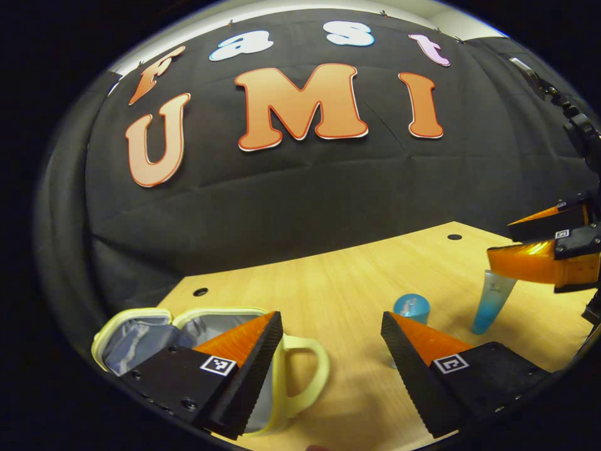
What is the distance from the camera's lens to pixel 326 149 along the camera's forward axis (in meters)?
0.54

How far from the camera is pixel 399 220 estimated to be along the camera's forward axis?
639mm

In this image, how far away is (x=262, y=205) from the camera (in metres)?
0.59

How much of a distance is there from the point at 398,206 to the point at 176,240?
2.583ft

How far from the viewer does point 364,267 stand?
527mm

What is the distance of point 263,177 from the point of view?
563mm

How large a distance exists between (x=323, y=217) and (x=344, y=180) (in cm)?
14.5

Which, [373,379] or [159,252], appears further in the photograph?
[159,252]

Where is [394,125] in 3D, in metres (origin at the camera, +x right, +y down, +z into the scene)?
(0.283, -0.367, 0.513)

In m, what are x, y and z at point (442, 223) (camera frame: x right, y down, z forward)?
(0.559, -0.014, 0.653)

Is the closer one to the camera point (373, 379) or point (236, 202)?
point (373, 379)

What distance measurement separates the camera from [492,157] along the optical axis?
0.54 metres

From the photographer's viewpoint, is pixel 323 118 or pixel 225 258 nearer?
pixel 323 118

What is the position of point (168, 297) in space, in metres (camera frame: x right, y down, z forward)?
(-0.468, 0.271, 0.541)

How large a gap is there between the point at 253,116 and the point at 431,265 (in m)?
0.69

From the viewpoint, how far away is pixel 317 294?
18.02 inches

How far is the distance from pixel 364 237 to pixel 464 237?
1.241ft

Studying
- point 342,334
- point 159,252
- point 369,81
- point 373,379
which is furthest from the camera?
point 159,252

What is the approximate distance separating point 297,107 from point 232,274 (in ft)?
2.09

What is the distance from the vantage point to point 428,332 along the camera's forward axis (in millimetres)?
89

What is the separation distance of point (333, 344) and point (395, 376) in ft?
0.43

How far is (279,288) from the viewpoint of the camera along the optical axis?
1.711 feet

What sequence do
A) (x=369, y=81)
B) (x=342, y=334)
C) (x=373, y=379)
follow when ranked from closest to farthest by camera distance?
(x=373, y=379) → (x=342, y=334) → (x=369, y=81)
